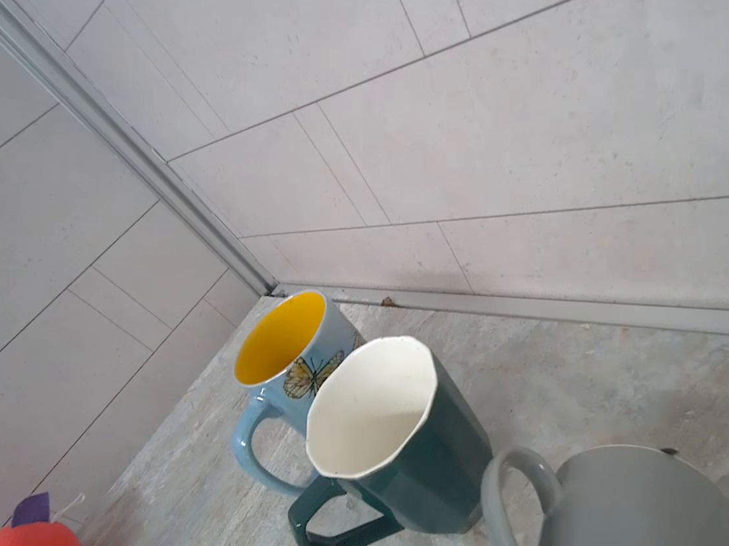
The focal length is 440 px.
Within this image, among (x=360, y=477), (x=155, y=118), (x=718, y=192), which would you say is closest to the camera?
(x=360, y=477)

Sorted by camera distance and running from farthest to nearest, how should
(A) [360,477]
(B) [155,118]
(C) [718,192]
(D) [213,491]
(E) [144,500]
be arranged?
(B) [155,118] > (E) [144,500] > (D) [213,491] > (C) [718,192] > (A) [360,477]

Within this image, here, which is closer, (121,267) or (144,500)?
(144,500)

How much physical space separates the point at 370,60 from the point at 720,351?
30.1 cm

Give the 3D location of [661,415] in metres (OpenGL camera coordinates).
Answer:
(0.184, -0.082, -0.235)

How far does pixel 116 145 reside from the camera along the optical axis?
63.2cm

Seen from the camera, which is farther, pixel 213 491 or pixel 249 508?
pixel 213 491

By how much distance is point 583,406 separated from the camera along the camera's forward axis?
27.2 centimetres

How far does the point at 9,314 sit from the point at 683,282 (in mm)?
699

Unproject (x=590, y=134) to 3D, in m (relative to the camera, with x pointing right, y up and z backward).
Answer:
(0.142, 0.081, -0.269)

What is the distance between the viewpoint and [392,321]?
1.536 feet

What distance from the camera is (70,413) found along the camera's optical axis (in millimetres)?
613

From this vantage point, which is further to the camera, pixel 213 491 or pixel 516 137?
pixel 213 491

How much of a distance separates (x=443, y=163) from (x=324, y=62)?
111 mm

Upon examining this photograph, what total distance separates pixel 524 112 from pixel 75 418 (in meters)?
0.630

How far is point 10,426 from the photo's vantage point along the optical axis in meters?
0.579

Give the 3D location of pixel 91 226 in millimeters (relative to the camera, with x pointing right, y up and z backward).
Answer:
(-330, 47, -636)

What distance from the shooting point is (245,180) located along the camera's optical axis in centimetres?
57.3

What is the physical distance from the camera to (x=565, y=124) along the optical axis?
275 millimetres

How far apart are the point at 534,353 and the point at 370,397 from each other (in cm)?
14.4

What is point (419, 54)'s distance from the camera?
310 mm

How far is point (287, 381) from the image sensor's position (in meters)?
0.302

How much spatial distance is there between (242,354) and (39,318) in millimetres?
383
